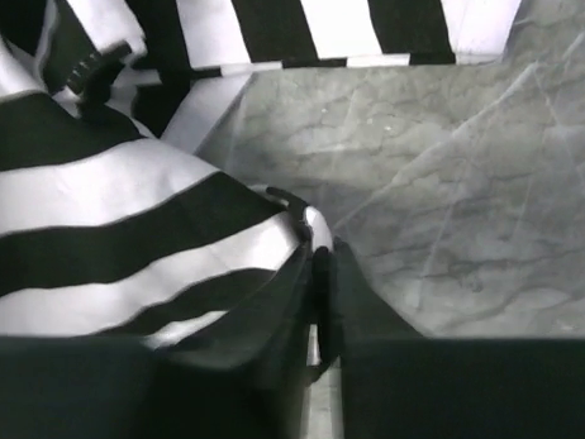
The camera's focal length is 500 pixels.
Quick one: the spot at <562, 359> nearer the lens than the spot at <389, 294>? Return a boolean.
true
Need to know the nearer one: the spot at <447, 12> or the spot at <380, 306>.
the spot at <380, 306>
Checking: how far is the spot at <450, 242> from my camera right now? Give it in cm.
16.1 centimetres
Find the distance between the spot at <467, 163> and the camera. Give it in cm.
15.1 centimetres
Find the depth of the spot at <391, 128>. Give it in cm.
15.4 centimetres
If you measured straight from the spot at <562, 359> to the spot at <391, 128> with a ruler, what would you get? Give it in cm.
12.9 centimetres
